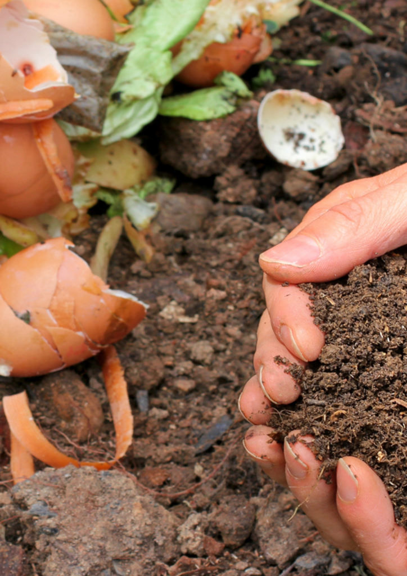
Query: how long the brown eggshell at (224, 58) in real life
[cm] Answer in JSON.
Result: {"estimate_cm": 4.8}
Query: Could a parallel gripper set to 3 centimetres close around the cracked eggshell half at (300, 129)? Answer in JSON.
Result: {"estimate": false}
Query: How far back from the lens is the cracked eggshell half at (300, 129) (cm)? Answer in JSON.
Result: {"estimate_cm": 39.7}
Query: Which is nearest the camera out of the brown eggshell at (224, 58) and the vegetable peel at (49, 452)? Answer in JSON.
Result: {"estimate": "vegetable peel"}
